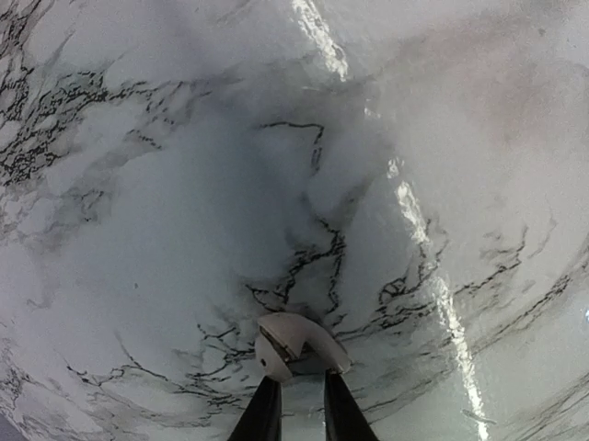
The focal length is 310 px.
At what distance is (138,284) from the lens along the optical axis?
90 millimetres

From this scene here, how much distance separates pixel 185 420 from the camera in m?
0.115

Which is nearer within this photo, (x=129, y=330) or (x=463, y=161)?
(x=463, y=161)

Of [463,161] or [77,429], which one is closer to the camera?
[463,161]

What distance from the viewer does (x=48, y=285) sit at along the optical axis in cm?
9.6

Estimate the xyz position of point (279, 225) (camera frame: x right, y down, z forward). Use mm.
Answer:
(-5, 0, 79)

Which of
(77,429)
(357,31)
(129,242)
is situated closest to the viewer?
(357,31)

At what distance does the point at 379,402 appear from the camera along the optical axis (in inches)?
3.94

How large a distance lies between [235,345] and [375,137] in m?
0.075

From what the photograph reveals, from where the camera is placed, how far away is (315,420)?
10.6 cm

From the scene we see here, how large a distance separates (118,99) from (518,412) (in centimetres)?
19.5

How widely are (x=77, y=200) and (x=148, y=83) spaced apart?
4.5 cm

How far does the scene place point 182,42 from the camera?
2.52 inches

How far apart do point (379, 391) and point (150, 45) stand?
129 millimetres

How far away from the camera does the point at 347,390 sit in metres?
0.079

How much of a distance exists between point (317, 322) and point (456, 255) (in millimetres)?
44

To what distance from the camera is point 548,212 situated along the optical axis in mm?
71

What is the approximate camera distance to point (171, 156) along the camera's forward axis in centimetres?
7.4

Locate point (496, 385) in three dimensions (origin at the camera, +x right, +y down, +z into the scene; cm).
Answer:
(7.8, 6.3, 9.5)

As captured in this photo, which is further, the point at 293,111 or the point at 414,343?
the point at 414,343

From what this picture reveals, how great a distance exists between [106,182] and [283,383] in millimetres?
87

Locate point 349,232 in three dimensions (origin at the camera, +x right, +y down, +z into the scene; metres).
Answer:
(0.012, 0.002, 0.078)

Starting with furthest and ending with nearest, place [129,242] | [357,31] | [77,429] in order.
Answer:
[77,429] > [129,242] > [357,31]
